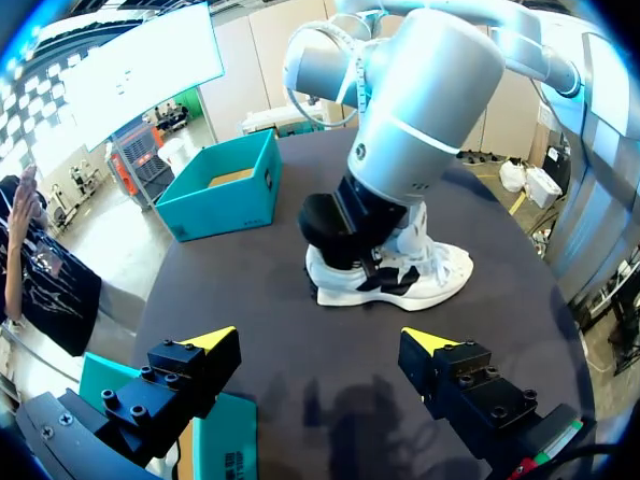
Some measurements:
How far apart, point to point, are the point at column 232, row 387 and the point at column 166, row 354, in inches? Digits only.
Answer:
12.4
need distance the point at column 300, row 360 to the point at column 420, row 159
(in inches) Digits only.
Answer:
12.4
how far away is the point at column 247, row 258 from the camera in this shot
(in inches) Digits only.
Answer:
19.4
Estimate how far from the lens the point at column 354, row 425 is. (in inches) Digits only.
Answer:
9.2
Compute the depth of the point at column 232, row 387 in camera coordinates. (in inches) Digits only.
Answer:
11.5
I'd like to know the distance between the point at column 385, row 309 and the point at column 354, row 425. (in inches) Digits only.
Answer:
7.8
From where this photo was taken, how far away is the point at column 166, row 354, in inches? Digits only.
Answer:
2.4
